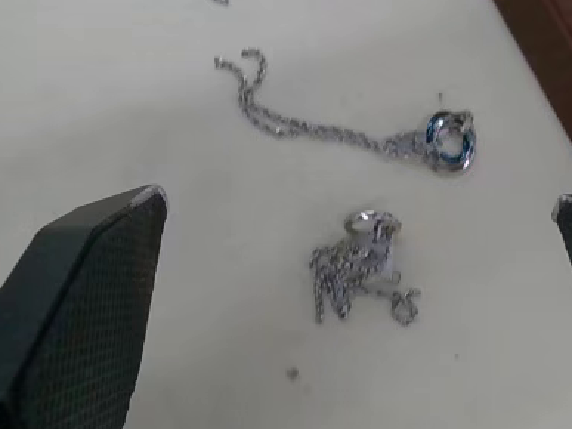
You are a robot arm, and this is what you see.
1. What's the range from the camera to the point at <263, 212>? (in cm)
20.7 centimetres
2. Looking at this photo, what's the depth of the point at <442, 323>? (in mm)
206 millimetres
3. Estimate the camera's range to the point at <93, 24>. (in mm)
212 millimetres
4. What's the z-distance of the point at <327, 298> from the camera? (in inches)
8.0 inches
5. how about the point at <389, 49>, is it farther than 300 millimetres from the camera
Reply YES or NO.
NO
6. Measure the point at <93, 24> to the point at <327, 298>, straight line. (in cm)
13.1 centimetres
